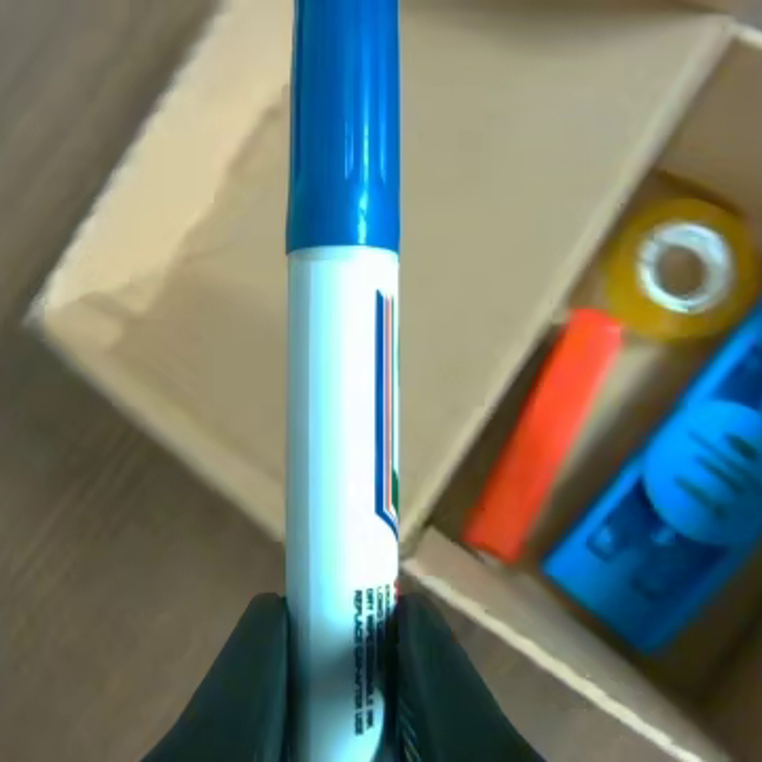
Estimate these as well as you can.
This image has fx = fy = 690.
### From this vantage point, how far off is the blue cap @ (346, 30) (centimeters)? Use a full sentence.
Seen from the camera, the blue cap @ (346, 30) lies at a depth of 8.2 cm.

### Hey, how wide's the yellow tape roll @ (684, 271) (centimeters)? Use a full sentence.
To grasp the yellow tape roll @ (684, 271), the gripper must open about 5.9 cm.

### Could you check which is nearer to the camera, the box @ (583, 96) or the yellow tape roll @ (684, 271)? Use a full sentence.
Depth-wise, of the box @ (583, 96) and the yellow tape roll @ (684, 271), the nearer is the box.

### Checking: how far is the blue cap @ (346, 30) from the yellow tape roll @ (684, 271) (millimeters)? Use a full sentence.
The distance of the blue cap @ (346, 30) from the yellow tape roll @ (684, 271) is about 243 mm.

